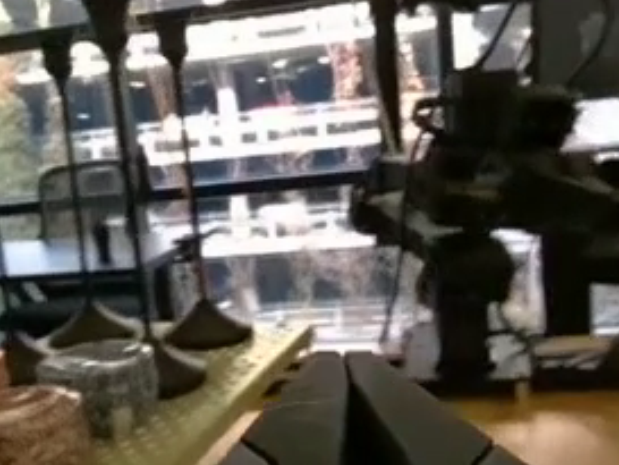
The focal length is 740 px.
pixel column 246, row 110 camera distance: 131.1 in.
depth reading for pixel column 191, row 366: 17.4 in.
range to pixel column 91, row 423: 14.1 in.
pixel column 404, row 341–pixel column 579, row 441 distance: 11.7 in.
